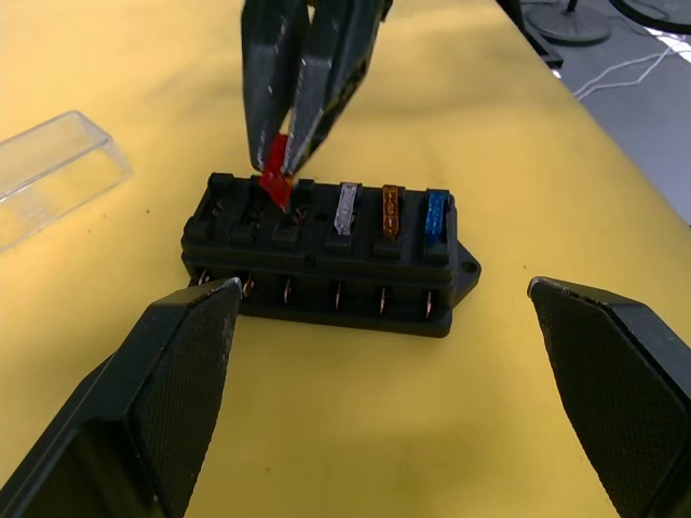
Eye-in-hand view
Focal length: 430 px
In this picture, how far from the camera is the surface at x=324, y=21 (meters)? 0.113
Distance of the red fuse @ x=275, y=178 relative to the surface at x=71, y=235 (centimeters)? 10.9
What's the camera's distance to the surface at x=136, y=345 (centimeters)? 6.6
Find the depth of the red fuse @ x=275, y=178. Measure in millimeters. 131
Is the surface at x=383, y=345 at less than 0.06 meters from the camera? no
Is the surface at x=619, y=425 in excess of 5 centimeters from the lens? yes
